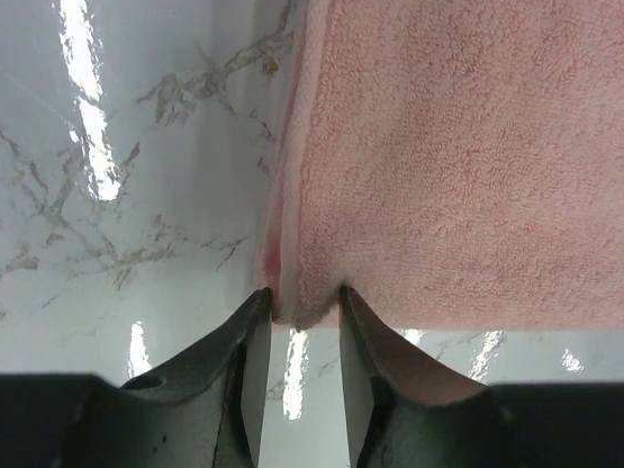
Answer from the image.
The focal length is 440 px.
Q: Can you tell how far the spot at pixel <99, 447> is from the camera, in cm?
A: 3.6 cm
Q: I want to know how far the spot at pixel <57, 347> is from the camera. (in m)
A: 0.159 m
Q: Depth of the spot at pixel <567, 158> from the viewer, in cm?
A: 15.5 cm
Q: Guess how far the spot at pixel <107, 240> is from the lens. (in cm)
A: 14.4 cm
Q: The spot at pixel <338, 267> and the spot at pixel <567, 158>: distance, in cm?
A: 8.9 cm
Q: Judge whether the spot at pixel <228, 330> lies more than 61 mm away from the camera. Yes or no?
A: yes
